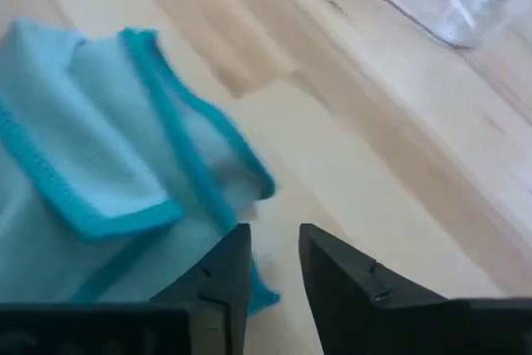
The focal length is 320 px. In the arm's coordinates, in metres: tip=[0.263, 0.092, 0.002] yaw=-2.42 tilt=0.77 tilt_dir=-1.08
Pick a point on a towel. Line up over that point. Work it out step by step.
Towel: at (98, 177)
Where the gripper would land: (259, 245)
Gap right in the image ~ -0.059 m
Gap up in the image ~ 0.015 m
Image right, in the arm's axes = (cos(yaw), sin(yaw)) = (cos(-2.42), sin(-2.42)) = (-0.751, -0.661)
Image up, in the arm's axes = (-sin(yaw), cos(yaw)) = (0.661, -0.751)
Move = gap right * image right + gap up * image up = -0.059 * (-0.751, -0.661) + 0.015 * (0.661, -0.751) = (0.054, 0.028) m
New position = tip + move = (0.263, 0.092) + (0.054, 0.028) = (0.317, 0.120) m
Distance to move = sqrt(0.054**2 + 0.028**2) = 0.061 m
Lined up already (within 0.02 m)? 0.061 >= 0.02, so no
